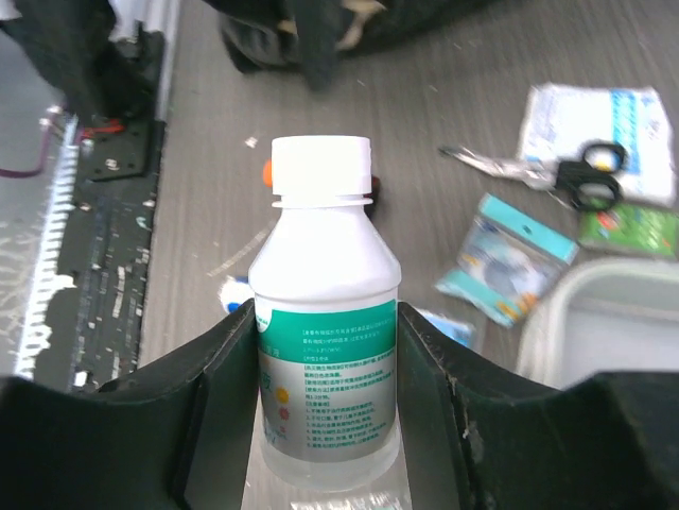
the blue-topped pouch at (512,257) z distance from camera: 32 centimeters
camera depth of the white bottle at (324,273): 11 centimeters
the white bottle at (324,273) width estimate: 4 centimeters
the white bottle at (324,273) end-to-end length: 10 centimeters
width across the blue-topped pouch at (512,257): 7 centimeters
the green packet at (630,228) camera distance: 31 centimeters
